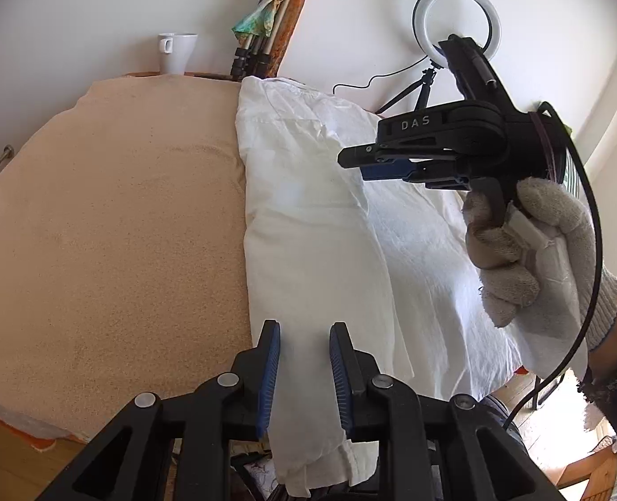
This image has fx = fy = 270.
Question: What's the range from the camera to the white mug near (177, 52)?
Answer: 38 cm

Question: How far does the camera sit from point (295, 287)?
Answer: 15 cm

Question: Give me the depth of point (422, 172).
Answer: 22 cm

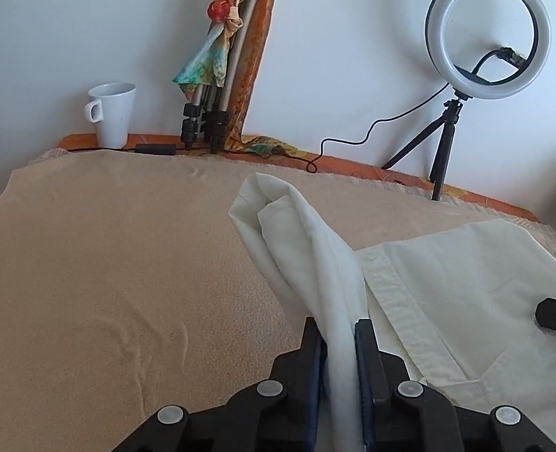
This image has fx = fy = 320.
Question: What's the range from the camera to the beige blanket near (94, 298)?
Answer: 25 cm

Question: How far does the camera sit from the white mug near (112, 112)?
Answer: 43 cm

Question: Give me the depth of the small tripod near (488, 32).
Answer: 44 cm

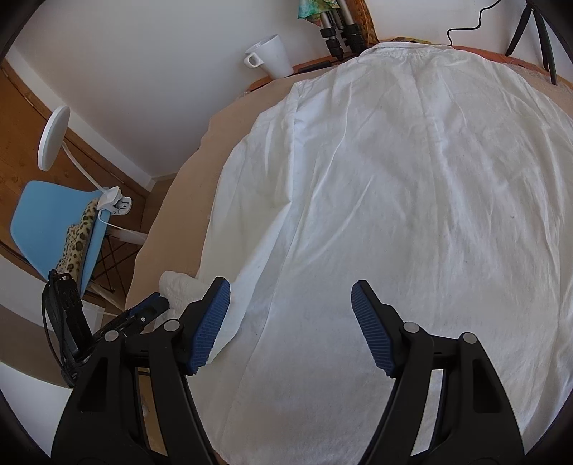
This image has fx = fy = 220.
Question: What's the range from the camera to the white long-sleeved shirt near (412, 179)?
Answer: 16 cm

Question: How far does the camera sit from point (462, 184)?
Answer: 13 cm

Question: Give me the depth of point (362, 302).
Answer: 10 cm

